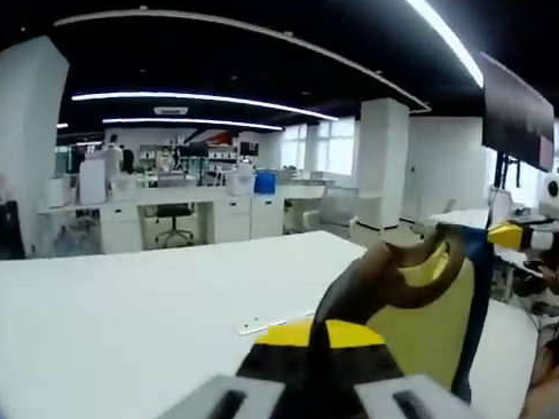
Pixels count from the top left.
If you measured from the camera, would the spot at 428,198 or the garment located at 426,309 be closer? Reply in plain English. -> Comparing how far the spot at 428,198 and the garment located at 426,309 are from the camera, the nearer is the garment located at 426,309.
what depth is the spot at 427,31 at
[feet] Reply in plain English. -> Looking through the camera, the spot at 427,31 is about 6.3 feet away.
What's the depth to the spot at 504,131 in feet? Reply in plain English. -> Looking through the camera, the spot at 504,131 is about 1.7 feet away.
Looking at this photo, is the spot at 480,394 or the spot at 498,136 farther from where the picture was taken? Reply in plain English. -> In terms of distance to the camera, between the spot at 480,394 and the spot at 498,136 the larger belongs to the spot at 498,136.
